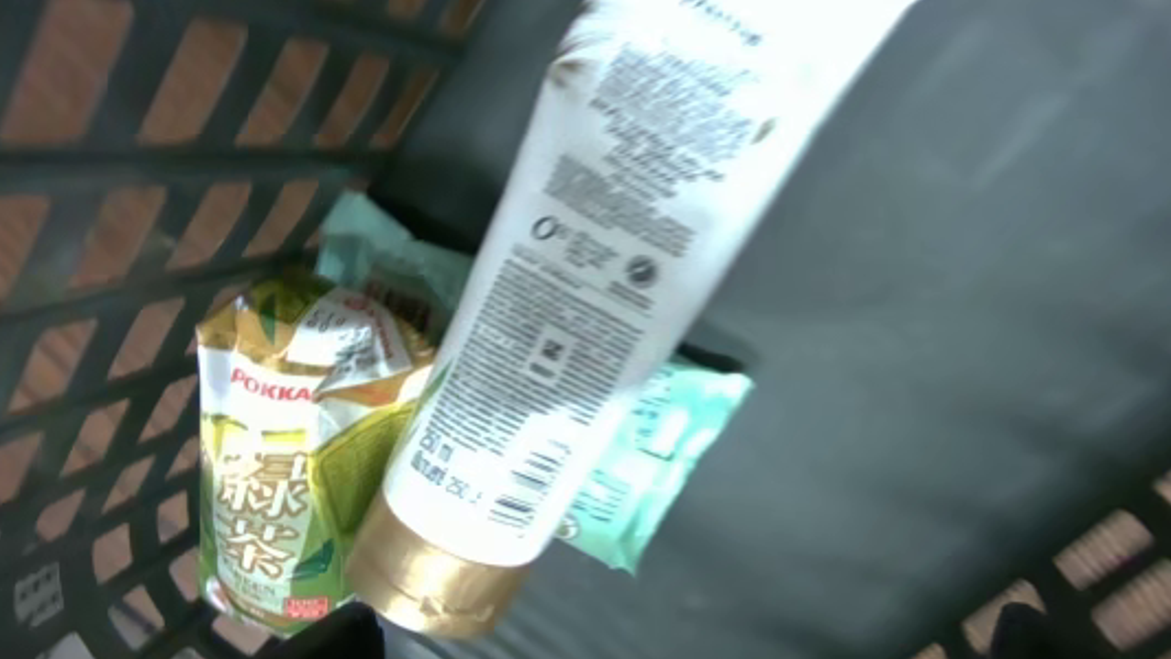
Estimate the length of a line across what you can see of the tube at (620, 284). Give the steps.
Real size ≈ 5.5 cm
Edge pixels: (501, 204), (687, 329)
Size in the image = √((687 - 501)² + (329 - 204)²) = 224 px
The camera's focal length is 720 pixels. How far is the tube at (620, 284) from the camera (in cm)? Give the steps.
Depth = focal length × real size / size in the image = 720 × 5.5 / 224 = 17.7 cm
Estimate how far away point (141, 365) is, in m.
0.176
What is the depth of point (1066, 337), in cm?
21.2
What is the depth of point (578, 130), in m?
0.167
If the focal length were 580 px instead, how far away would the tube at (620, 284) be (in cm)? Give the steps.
Depth = focal length × real size / size in the image = 580 × 5.5 / 224 = 14.2 cm
